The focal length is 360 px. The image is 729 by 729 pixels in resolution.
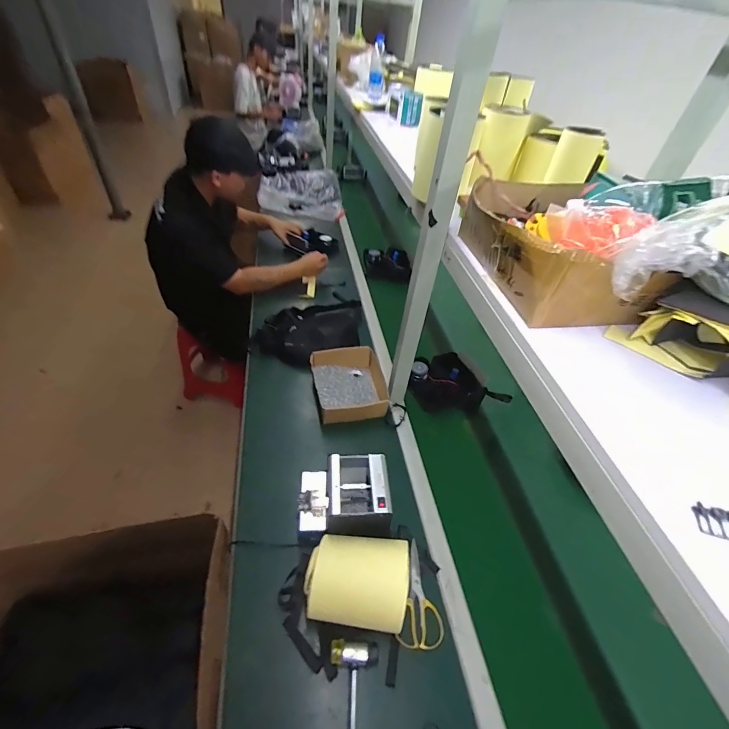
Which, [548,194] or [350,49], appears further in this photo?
[350,49]

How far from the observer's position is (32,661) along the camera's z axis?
808mm

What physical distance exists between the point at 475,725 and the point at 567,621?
0.310m

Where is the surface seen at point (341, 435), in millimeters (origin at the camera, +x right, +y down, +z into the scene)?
(-63, 191, 978)

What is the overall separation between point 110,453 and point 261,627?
607 millimetres

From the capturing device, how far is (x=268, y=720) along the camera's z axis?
1.856 feet

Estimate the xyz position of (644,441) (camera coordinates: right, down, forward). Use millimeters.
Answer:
(384, 105, 496)

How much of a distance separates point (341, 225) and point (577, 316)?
1.499 meters

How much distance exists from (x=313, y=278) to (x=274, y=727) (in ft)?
4.057

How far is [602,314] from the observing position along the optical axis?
1.597ft

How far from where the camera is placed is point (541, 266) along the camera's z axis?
0.451 meters

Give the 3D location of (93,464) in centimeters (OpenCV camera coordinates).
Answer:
(-68.1, 25.2, 90.9)

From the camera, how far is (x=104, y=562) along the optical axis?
865 millimetres

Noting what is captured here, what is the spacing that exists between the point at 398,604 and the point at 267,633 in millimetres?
240

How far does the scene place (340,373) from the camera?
3.521 feet

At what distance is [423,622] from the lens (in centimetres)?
66.1

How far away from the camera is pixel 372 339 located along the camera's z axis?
1217 mm

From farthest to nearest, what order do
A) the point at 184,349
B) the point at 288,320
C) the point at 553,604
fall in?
1. the point at 184,349
2. the point at 288,320
3. the point at 553,604

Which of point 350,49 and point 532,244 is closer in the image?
point 532,244

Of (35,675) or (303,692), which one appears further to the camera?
(35,675)

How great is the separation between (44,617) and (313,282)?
1198 mm

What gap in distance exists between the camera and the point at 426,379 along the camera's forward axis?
42.52 inches

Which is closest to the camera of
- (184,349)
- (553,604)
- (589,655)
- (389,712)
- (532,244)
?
(532,244)
